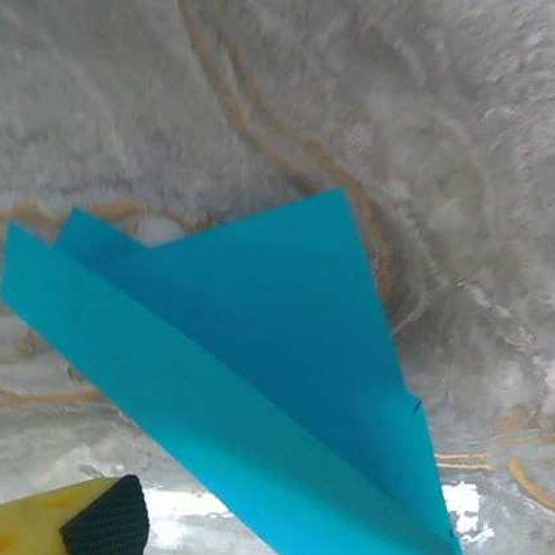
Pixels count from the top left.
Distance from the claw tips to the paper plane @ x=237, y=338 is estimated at 4.7 centimeters.
